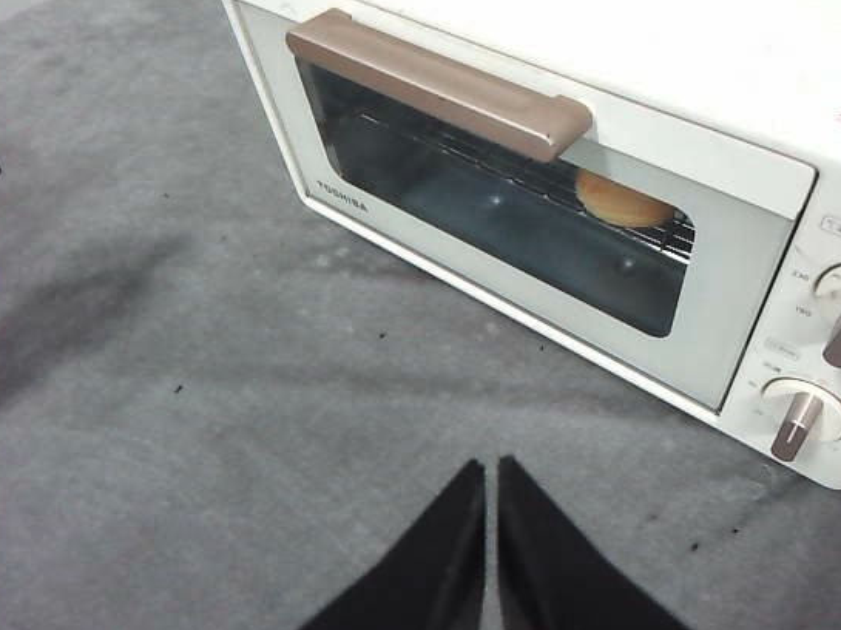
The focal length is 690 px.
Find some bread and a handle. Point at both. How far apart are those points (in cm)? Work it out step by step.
Bread: pixel (618, 204), depth ≈ 32.9 cm
Handle: pixel (534, 124), depth ≈ 24.4 cm
Difference in the image plane ≈ 4.8 cm
Depth difference = 32.9 − 24.4 = 8.5 cm
Distance = √(difference in the image plane² + depth difference²) = √(4.8² + 8.5²) = 9.8 cm
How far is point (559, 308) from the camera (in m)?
0.37
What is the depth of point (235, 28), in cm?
36.2
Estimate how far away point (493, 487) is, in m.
0.37
